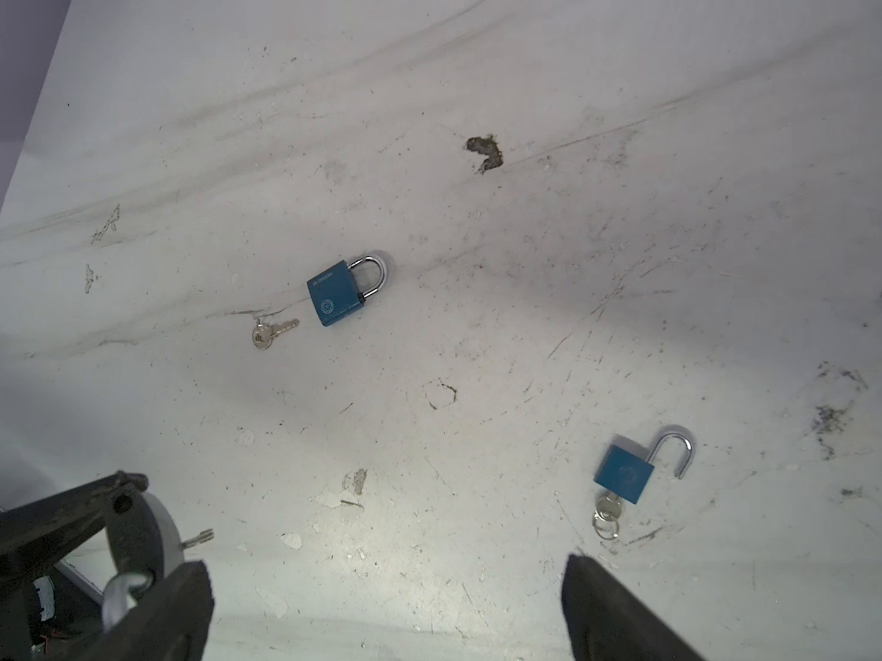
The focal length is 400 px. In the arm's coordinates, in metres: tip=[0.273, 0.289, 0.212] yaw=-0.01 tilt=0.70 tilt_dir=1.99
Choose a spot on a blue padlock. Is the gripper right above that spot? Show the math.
Blue padlock: pixel (338, 298)
Going straight down, the gripper lands at: (471, 472)
Gap right in the picture ≈ -0.092 m
Gap up in the picture ≈ 0.118 m
Picture right, in the arm's axes = (cos(yaw), sin(yaw)) = (cos(-0.01), sin(-0.01)) = (1.000, -0.010)
Picture up, in the arm's axes = (-sin(yaw), cos(yaw)) = (0.010, 1.000)
Move = gap right × picture right + gap up × picture up = -0.092 × (1.000, -0.010) + 0.118 × (0.010, 1.000) = (-0.091, 0.119) m
New position = tip + move = (0.273, 0.289) + (-0.091, 0.119) = (0.182, 0.408) m
Distance to move = √((-0.091)² + 0.119²) = 0.150 m
Lined up (within 0.02 m)? 0.150 ≥ 0.02, so no
